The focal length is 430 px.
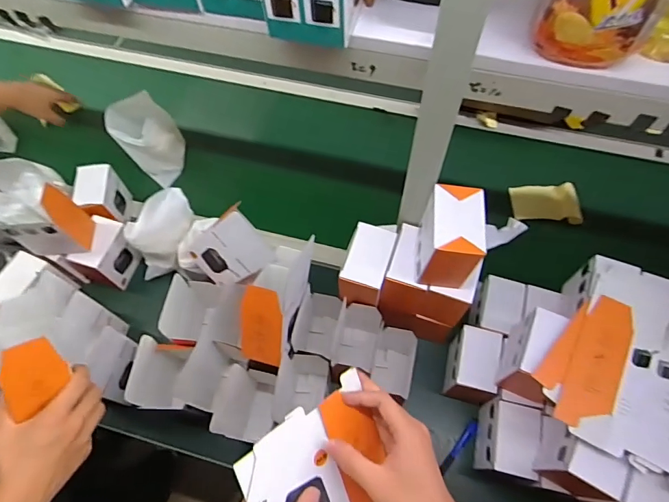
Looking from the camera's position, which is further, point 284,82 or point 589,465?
point 284,82

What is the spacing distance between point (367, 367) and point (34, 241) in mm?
631

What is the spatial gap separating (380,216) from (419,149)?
503 millimetres

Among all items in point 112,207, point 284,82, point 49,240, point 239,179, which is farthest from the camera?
point 239,179

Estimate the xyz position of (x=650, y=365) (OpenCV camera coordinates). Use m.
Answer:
(0.389, 0.141, 0.532)

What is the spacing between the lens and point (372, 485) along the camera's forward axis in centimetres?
40.0

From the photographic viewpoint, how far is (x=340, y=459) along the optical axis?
0.414 m

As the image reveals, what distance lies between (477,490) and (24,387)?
2.151 feet

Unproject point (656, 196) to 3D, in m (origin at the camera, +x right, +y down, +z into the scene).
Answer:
(0.731, -0.124, 0.984)

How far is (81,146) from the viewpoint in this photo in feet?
3.560

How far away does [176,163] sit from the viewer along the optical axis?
971 millimetres

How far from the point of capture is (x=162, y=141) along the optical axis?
3.033 feet

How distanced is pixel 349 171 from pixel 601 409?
73.2cm

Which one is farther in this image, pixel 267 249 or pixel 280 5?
pixel 267 249

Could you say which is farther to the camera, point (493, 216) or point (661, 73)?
point (493, 216)

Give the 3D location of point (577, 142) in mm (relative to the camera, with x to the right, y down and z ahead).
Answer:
(606, -269, 1081)

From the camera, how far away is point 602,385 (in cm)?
51.4

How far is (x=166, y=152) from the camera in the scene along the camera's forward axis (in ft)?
3.097

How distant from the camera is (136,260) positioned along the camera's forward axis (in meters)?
0.875

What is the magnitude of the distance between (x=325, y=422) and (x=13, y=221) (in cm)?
60.4

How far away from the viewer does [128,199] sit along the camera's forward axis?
93.1cm

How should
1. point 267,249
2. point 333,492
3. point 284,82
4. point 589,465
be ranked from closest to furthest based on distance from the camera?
point 333,492
point 589,465
point 267,249
point 284,82

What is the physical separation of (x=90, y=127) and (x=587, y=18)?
109.9 cm
